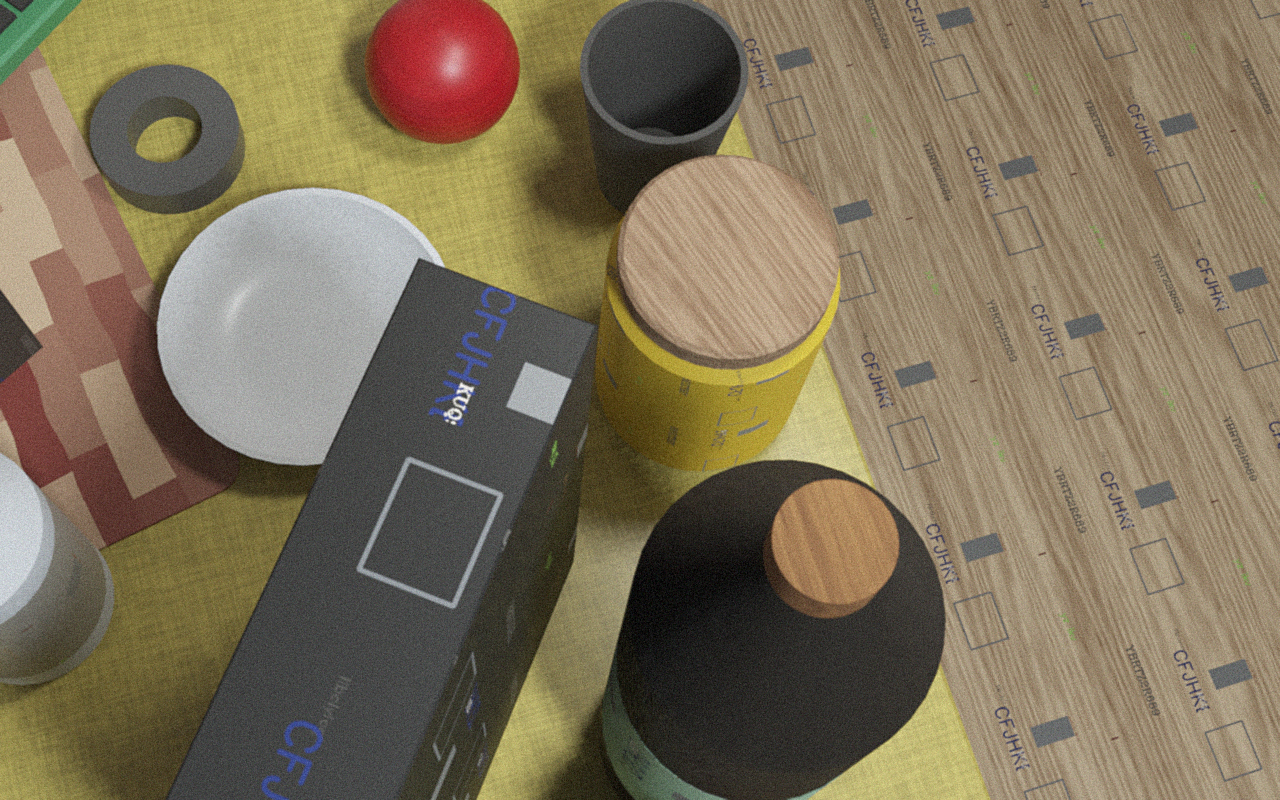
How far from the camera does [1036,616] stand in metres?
1.701

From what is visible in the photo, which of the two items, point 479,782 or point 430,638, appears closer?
point 430,638

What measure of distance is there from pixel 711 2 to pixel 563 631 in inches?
51.40

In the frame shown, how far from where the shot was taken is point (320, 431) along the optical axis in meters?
0.723

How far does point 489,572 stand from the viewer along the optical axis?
0.444m

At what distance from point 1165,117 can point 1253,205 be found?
133 millimetres

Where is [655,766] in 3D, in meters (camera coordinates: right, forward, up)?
(0.005, 0.556, -0.117)

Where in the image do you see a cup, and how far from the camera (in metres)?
(658, 90), 0.759 metres

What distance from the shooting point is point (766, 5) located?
6.250 feet

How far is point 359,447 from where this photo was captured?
0.453 m

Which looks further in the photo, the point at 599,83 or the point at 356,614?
the point at 599,83

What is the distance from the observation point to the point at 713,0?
6.243ft

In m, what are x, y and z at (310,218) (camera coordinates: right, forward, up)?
(-0.140, 0.744, 0.077)

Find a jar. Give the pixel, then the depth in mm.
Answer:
[714, 310], 617 mm

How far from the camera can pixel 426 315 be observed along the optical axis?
1.529ft

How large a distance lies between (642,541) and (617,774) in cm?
11.0

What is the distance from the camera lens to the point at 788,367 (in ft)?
2.075

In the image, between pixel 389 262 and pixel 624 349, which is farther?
pixel 389 262

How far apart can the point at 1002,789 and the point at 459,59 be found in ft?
3.709
